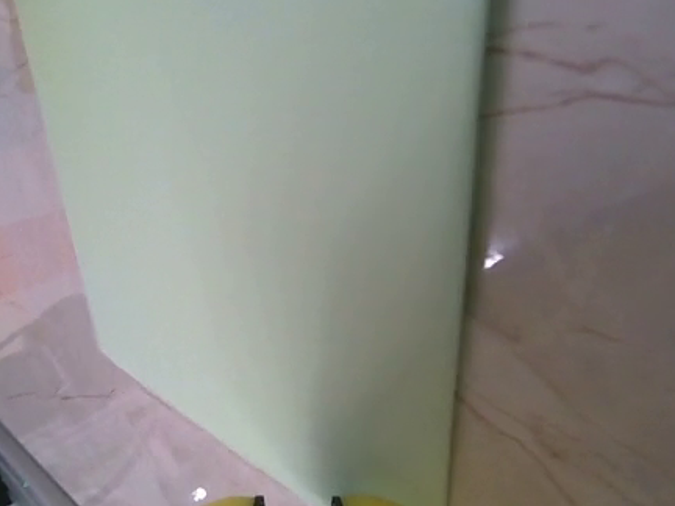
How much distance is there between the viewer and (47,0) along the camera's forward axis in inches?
4.03

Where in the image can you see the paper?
(264,200)

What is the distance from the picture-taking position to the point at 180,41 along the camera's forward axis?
8.1 cm

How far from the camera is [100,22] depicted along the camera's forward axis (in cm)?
9.3

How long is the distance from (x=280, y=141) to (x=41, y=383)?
169 mm

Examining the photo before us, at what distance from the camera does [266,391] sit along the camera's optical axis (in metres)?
0.10

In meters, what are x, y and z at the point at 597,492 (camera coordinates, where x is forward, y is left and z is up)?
(0.061, -0.026, -0.024)

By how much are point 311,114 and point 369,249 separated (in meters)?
0.02

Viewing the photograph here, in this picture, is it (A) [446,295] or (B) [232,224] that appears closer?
(A) [446,295]

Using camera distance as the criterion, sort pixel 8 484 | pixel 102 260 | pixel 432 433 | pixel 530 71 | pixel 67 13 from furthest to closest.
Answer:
1. pixel 8 484
2. pixel 102 260
3. pixel 67 13
4. pixel 432 433
5. pixel 530 71

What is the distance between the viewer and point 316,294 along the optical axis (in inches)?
3.18

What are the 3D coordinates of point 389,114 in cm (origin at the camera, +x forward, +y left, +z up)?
(6.2, -0.5, 1.4)

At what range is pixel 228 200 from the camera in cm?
8.7

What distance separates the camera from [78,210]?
0.12m

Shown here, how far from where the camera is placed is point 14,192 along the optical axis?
0.491 ft

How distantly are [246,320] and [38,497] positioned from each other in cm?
26.8

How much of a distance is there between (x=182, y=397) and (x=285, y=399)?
3.7cm

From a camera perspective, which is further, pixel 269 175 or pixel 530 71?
pixel 269 175
